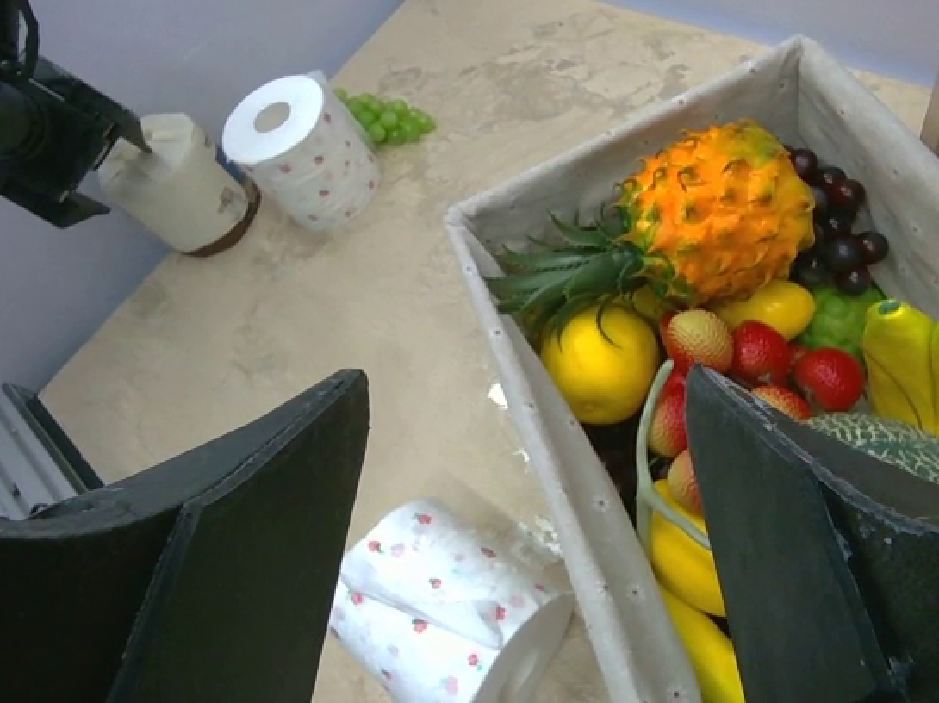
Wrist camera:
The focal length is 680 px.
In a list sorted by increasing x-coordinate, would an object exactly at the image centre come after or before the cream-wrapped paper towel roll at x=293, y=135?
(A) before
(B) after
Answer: (B)
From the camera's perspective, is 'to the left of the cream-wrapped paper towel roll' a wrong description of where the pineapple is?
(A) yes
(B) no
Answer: (A)
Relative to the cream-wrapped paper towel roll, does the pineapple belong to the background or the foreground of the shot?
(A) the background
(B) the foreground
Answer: (B)
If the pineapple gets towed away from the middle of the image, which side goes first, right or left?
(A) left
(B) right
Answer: (B)
